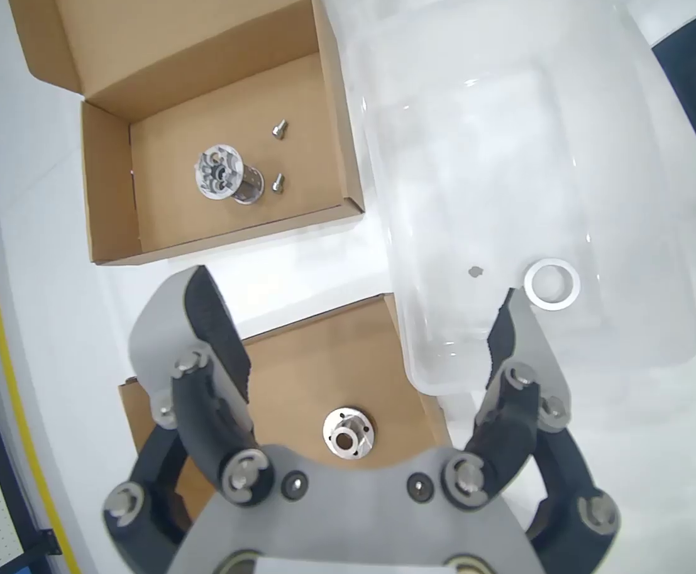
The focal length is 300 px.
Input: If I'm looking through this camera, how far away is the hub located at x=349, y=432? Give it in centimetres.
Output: 31.7 centimetres
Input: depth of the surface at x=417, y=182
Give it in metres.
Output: 0.310 metres
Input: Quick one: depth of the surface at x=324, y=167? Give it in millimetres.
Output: 327 millimetres
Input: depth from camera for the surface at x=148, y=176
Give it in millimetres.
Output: 379 millimetres
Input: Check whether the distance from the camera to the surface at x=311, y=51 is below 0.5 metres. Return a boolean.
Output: true
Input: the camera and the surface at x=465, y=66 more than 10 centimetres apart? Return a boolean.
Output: true
